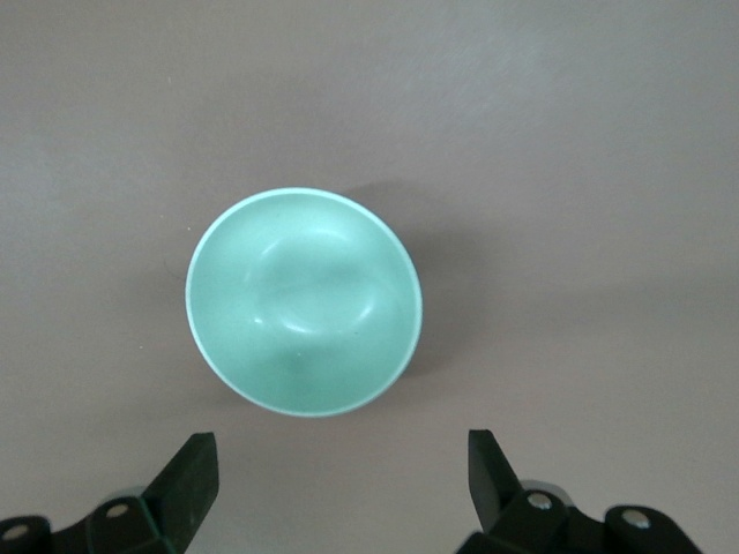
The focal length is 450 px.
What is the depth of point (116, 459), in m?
0.339
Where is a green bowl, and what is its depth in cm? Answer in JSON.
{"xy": [304, 287], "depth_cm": 28.7}
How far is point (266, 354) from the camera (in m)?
0.288
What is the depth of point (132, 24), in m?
0.261
